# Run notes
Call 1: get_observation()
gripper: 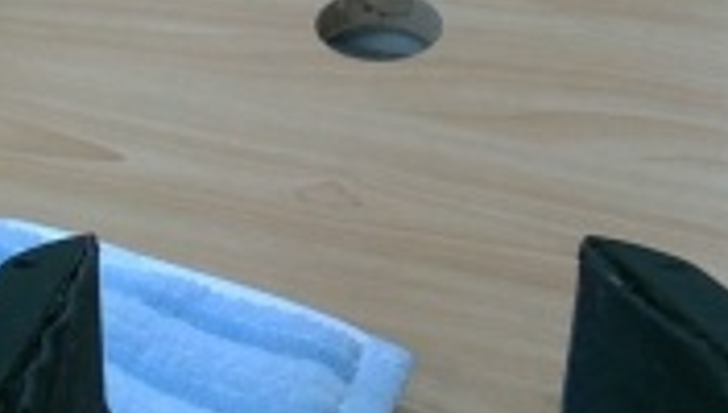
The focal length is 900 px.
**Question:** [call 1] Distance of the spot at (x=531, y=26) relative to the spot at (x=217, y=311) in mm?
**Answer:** about 194 mm

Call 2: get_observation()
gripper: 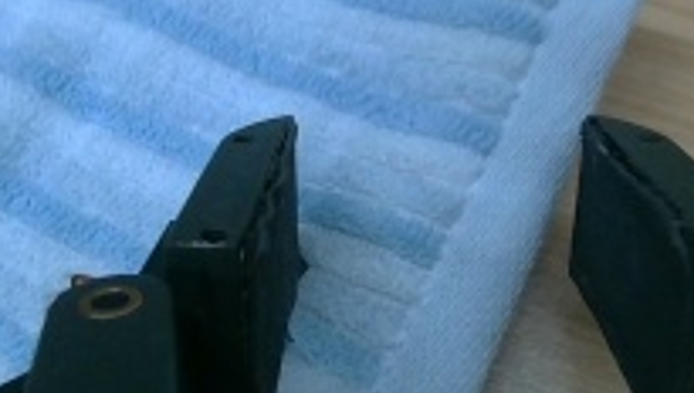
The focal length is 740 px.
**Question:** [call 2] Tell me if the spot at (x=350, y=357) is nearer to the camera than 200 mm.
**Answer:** yep

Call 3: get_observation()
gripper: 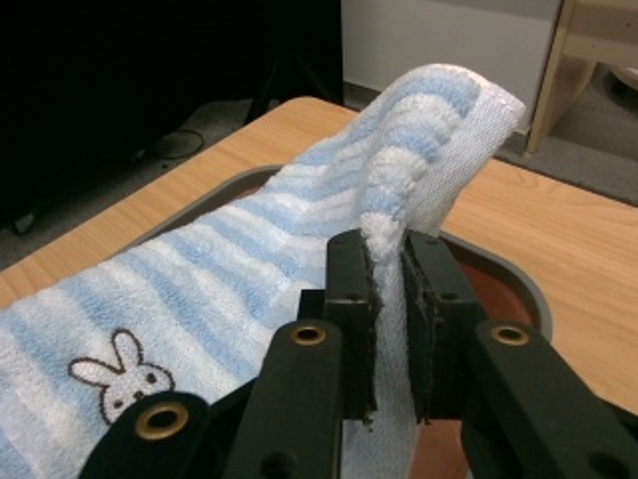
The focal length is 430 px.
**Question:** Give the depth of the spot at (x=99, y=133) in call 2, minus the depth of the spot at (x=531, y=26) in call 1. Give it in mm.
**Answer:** -241 mm

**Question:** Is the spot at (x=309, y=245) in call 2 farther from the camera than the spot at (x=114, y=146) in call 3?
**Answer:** nope

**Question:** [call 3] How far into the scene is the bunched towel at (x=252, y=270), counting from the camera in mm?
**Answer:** about 144 mm

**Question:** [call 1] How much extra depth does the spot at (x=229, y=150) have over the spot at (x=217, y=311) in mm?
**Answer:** about 82 mm

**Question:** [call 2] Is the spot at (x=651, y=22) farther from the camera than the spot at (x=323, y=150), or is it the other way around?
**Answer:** the spot at (x=651, y=22)

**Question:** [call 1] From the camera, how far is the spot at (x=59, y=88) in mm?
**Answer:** about 326 mm

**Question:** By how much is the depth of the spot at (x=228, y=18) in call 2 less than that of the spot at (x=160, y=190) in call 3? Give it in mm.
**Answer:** 292 mm

